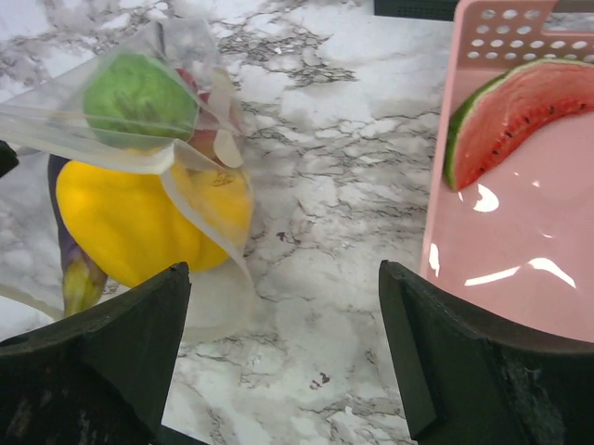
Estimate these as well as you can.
Query: Where should a robot be, left or right of the green fruit seen at column 136, row 93, to push it away from the side edge of the picture it's nearest?
Result: left
Query: Which would survive longer if the image were gradually cropped from the left: the watermelon slice seen at column 541, row 92 or the green fruit seen at column 136, row 93?
Result: the watermelon slice
Query: Where would you grab the watermelon slice seen at column 541, row 92, its right or left side, to pull it out toward the nearest side edge of the image?
Result: right
